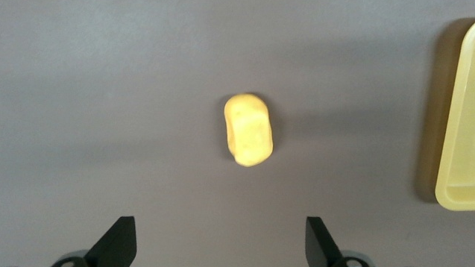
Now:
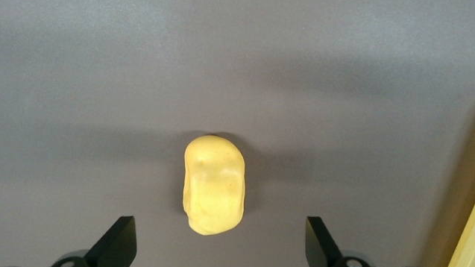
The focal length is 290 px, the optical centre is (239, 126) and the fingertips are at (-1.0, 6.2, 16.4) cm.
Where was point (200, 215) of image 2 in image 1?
[243, 149]
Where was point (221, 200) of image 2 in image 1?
[255, 136]
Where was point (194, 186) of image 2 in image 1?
[235, 129]
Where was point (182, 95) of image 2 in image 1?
[216, 70]
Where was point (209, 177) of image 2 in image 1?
[244, 121]
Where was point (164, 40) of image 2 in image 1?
[195, 33]
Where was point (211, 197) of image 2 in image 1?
[248, 134]
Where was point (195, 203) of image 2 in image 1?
[238, 140]
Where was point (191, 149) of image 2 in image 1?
[229, 104]
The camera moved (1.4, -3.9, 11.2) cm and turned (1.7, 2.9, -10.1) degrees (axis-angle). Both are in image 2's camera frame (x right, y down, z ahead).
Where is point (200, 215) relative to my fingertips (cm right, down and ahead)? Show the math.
In image 1: (243, 149)
Lens distortion: small
With the camera's turn undone = (243, 149) rotated by (-1.7, -2.9, 10.1) degrees = (224, 157)
Parallax in y = 157 - 215 = -58 px
Pixels from centre = 157 - 126 = 31 px
Depth = (focal length * move down - pixels from centre * move ahead) / parallax = (290 * (-3.9) - 31 * 11.2) / (-58) = (-1131 - 347.2) / (-58) = -1478.2 / (-58) = 25.5 cm
Right of the camera = (x - centre x) * depth / focal length = (200 - 239) * 25.5 / 290 = -3.4 cm
Down from the camera = (y - centre y) * depth / focal length = (215 - 126) * 25.5 / 290 = 7.8 cm
Offset = (right, down, depth) - fingertips = (-3.4, 7.8, 25.5) - (-1.0, 6.2, 16.4) = (-2.4, 1.6, 9.1) cm
Between the fingers? no
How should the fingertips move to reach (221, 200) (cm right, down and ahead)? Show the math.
In image 1: (255, 136)
Lens distortion: small
With the camera's turn undone = (255, 136) rotated by (-1.7, -2.9, 10.1) degrees = (238, 146)
Parallax in y = 146 - 200 = -54 px
Pixels from centre = 146 - 126 = 20 px
Depth = (focal length * move down - pixels from centre * move ahead) / parallax = (290 * (-3.9) - 20 * 11.2) / (-54) = (-1131 - 224) / (-54) = -1355 / (-54) = 25.1 cm
Right of the camera = (x - centre x) * depth / focal length = (221 - 239) * 25.1 / 290 = -1.6 cm
Down from the camera = (y - centre y) * depth / focal length = (200 - 126) * 25.1 / 290 = 6.4 cm
Offset = (right, down, depth) - fingertips = (-1.6, 6.4, 25.1) - (-1.0, 6.2, 16.4) = (-0.6, 0.2, 8.7) cm
Between the fingers? no
